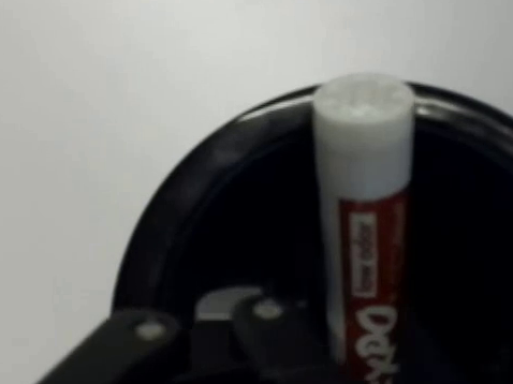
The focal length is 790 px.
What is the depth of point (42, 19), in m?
0.26
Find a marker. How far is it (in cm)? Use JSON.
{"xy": [362, 101], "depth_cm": 14.5}
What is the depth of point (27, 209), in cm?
24.7
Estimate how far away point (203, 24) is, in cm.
25.9
